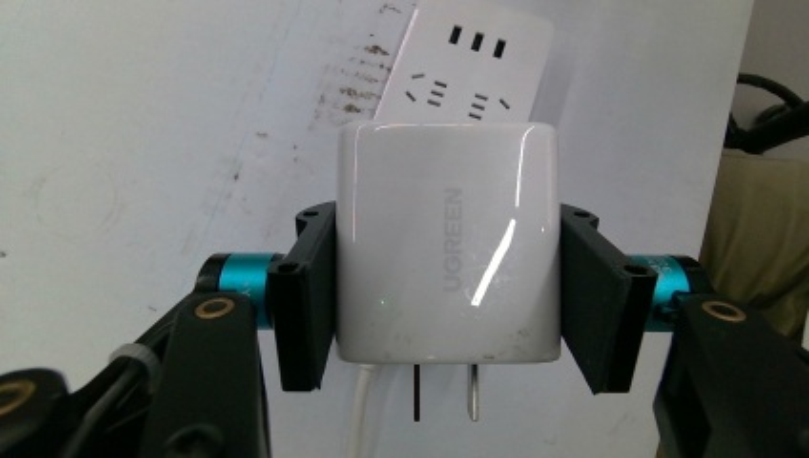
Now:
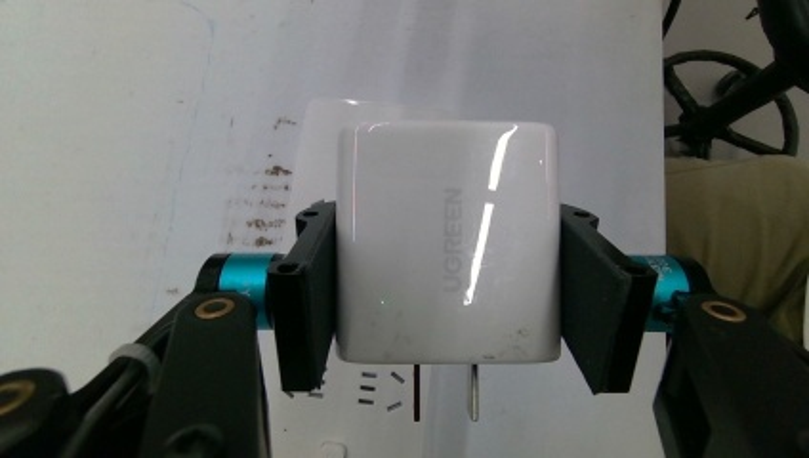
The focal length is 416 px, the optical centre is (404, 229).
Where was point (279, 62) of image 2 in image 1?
out of view
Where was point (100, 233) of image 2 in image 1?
[204, 71]
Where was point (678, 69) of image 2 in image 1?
hidden
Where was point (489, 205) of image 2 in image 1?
moved
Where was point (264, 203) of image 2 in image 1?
[358, 75]
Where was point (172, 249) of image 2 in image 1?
[268, 98]
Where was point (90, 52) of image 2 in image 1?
out of view
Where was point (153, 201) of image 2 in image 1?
[257, 53]
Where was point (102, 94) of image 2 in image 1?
out of view
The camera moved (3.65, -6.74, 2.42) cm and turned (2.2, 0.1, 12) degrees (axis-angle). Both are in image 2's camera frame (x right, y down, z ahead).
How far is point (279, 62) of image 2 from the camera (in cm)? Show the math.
In image 1: out of view, so can't triangulate
Depth ≈ 27.5 cm
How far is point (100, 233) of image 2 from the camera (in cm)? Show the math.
In image 1: (204, 71)
Lens distortion: small
Without the rotation = (204, 71) rotated by (-2.2, -0.1, -12) degrees = (179, 133)
Disparity in y = 133 - 233 = -100 px
Pixels from centre = 133 - 229 = -96 px
Depth = (focal length · move down - pixels from centre · move ahead) / disparity = (416 · (-6.74) - (-96) · 2.42) / (-100) = (-2803.84 - (-232.32)) / (-100) = -2571.52 / (-100) = 25.7 cm
